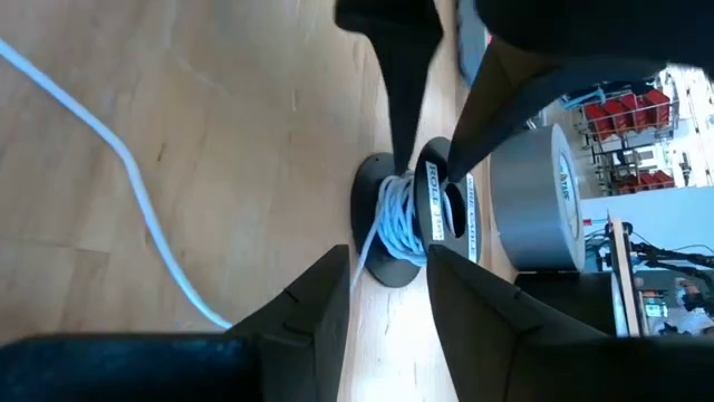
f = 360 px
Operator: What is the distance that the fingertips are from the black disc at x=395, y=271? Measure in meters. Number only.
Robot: 0.075
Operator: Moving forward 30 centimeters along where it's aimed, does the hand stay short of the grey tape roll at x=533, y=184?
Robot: no
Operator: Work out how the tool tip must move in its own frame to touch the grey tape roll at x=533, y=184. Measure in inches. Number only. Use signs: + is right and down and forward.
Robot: (5.4, 1.5, 7.4)
